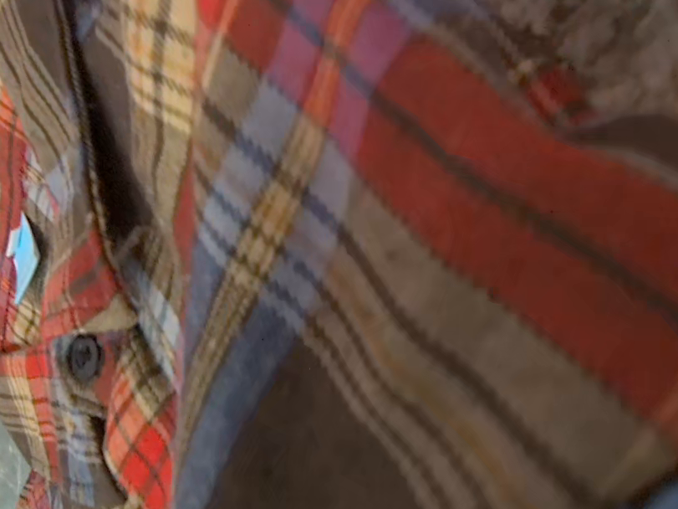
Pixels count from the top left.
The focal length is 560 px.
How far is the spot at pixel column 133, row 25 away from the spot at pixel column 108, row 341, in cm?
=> 8.1 cm
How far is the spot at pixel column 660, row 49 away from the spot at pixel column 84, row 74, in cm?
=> 13.6 cm
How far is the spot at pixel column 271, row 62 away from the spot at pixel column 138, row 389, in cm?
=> 10.2 cm
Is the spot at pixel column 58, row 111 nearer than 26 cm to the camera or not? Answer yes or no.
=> Yes
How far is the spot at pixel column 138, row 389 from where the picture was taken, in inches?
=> 6.1 in
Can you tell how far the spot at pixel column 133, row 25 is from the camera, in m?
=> 0.122 m
